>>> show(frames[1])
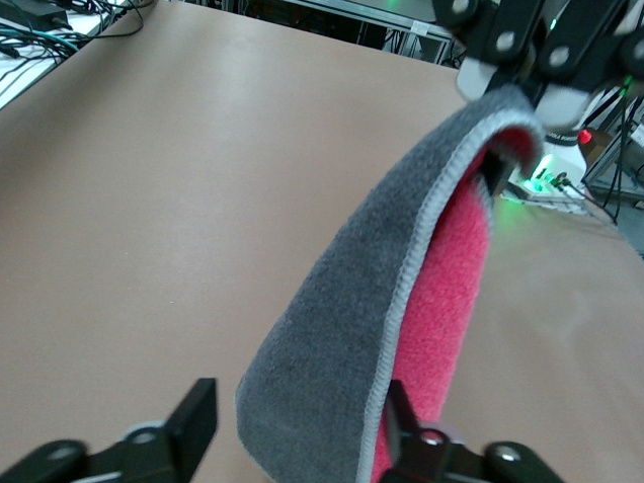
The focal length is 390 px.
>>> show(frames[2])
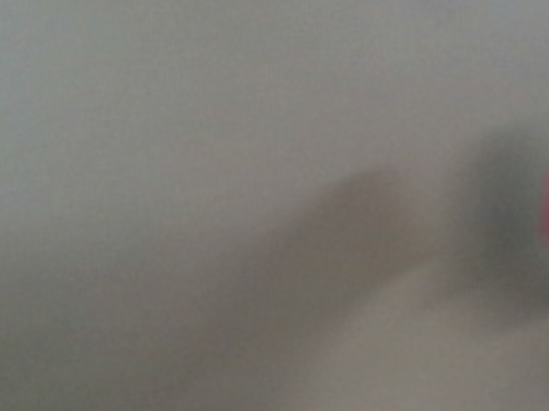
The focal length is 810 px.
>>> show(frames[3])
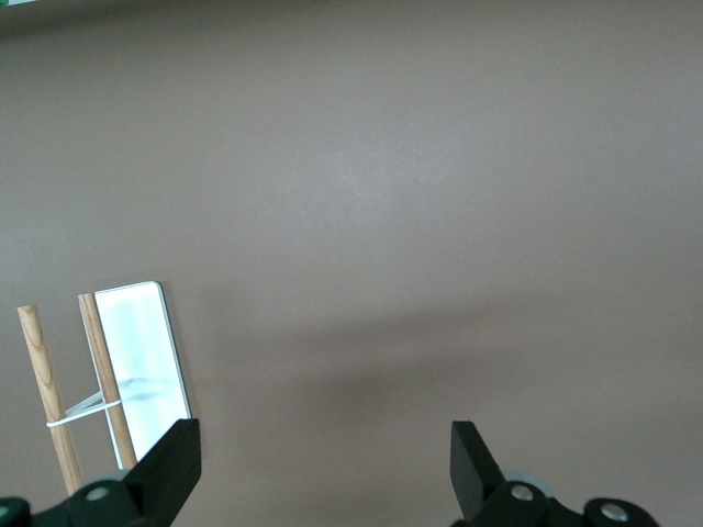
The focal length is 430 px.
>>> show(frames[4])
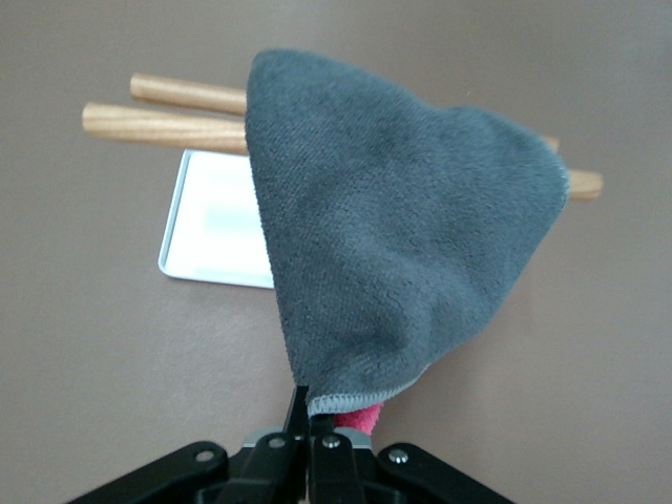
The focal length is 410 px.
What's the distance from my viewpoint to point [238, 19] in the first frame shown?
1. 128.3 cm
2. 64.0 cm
1
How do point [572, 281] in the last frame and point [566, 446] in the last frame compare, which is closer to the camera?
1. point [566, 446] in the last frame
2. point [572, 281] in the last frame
1
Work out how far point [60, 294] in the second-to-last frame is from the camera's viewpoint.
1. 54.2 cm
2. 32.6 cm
1
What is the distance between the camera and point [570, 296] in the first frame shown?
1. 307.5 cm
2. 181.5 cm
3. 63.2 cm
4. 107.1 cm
3
